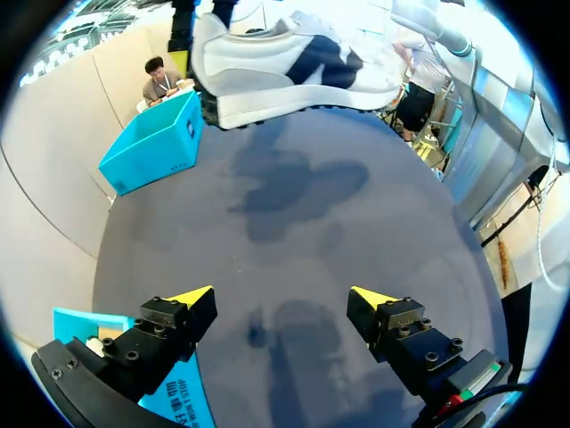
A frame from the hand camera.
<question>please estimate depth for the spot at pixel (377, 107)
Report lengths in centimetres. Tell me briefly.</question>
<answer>Depth: 17.9 centimeters.</answer>
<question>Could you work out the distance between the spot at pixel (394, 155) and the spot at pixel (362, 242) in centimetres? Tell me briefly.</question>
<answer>About 30.5 centimeters apart.</answer>
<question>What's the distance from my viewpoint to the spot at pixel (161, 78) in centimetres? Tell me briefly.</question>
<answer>130.6 centimeters.</answer>
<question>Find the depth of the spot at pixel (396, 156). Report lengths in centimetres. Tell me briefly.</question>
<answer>It's 43.4 centimeters away.</answer>
